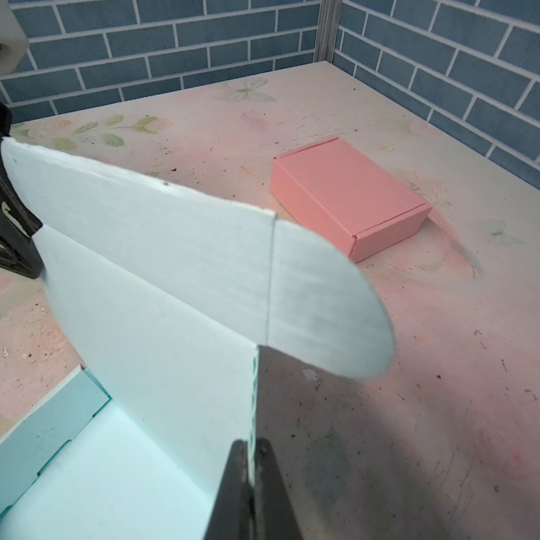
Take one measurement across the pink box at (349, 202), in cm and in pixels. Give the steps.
Physical span ≈ 16.6 cm
Edges: (283, 154), (401, 240)
Span in the image = √((401 − 283)² + (240 − 154)²) = 146 px
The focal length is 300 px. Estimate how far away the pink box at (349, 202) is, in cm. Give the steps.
Distance from the camera = focal length × physical span ÷ span in the image = 300 × 16.6 ÷ 146 = 34.1 cm
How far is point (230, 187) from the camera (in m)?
0.408
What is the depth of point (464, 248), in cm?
34.1
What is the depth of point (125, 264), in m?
0.119
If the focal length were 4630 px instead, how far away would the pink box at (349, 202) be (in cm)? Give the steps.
Distance from the camera = focal length × physical span ÷ span in the image = 4630 × 16.6 ÷ 146 = 526.4 cm
